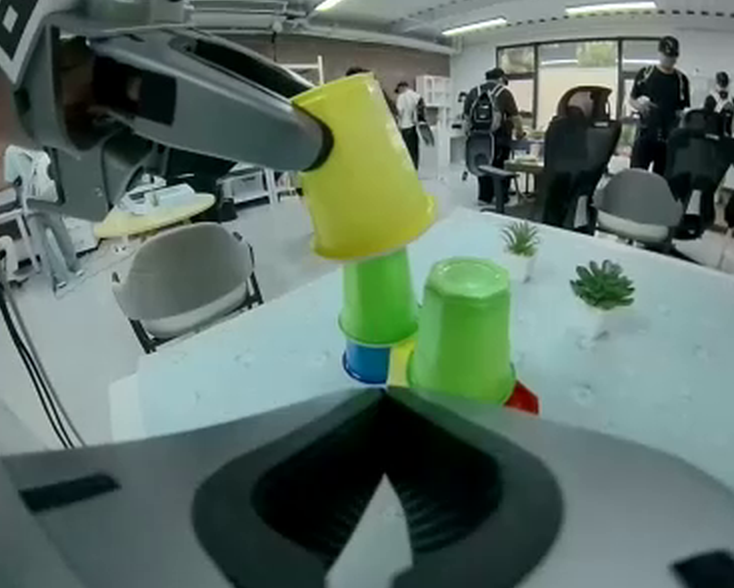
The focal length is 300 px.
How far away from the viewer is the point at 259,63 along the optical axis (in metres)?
0.14

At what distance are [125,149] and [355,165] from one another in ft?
0.40

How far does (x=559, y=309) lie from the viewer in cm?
36.1

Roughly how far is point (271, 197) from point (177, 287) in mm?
3499

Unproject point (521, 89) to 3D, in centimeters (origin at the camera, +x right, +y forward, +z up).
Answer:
(274.5, 416.2, 356.3)

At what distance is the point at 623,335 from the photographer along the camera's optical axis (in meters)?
0.30

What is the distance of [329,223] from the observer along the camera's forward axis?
13.7 centimetres

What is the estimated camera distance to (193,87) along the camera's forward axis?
8.3 cm

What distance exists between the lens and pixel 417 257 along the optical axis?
1.761 feet

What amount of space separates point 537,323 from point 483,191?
320.6 centimetres

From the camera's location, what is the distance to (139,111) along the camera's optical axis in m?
0.09

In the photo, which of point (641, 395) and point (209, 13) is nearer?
point (641, 395)

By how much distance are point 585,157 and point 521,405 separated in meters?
1.40

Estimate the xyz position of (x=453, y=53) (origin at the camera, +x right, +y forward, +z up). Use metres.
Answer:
(1.652, 4.540, 4.626)

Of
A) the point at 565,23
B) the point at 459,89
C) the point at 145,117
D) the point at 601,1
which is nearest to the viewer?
the point at 145,117

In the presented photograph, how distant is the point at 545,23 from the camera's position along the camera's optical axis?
3350mm

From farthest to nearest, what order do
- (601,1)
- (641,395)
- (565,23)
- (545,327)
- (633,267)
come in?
(565,23)
(601,1)
(633,267)
(545,327)
(641,395)

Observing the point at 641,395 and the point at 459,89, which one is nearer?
the point at 641,395

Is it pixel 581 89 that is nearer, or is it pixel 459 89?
pixel 581 89

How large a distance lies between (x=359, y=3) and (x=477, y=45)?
8.100ft

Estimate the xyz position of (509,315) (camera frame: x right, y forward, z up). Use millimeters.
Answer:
(77, 156, -13)

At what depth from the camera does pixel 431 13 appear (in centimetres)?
341.5

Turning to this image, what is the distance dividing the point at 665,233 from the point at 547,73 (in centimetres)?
463.2
